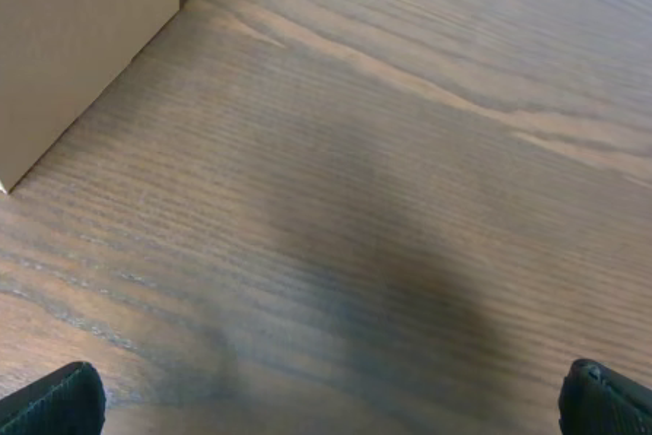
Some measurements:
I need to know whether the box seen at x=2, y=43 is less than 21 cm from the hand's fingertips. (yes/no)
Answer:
yes
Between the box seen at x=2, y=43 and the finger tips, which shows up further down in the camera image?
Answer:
the finger tips
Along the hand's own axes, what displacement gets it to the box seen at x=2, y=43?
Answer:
10.5 cm left; 6.2 cm up; 8.9 cm forward
